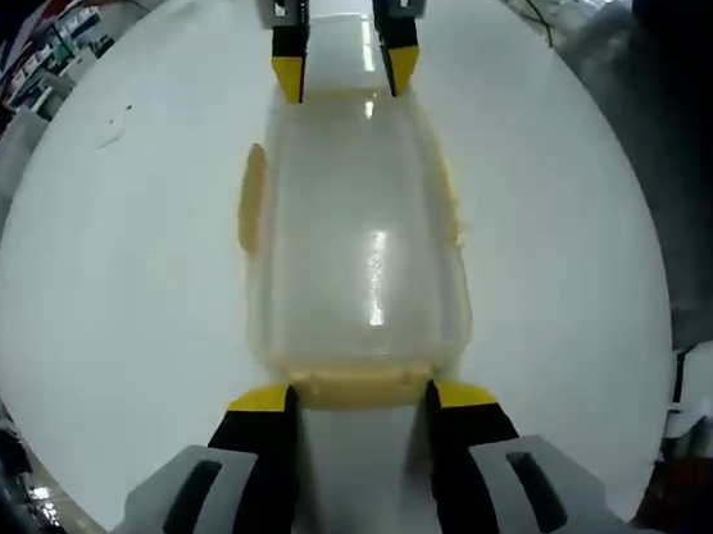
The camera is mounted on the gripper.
Q1. How far would I have to move to get from the surface at (394,217) to the surface at (291,384) in a straight line?
A. 20 cm
B. 5 cm
C. 10 cm
D. 2 cm
A1. C

Q2. How far does the camera sit from the surface at (502,372)?
A. 12 cm
B. 6 cm
A2. A

Q3. the depth at the surface at (532,382)?
A. 3 cm
B. 6 cm
C. 12 cm
A3. C

Q4. For the surface at (464,311) and the surface at (291,384), whose distance to the camera is larger?
A. the surface at (291,384)
B. the surface at (464,311)
A4. B

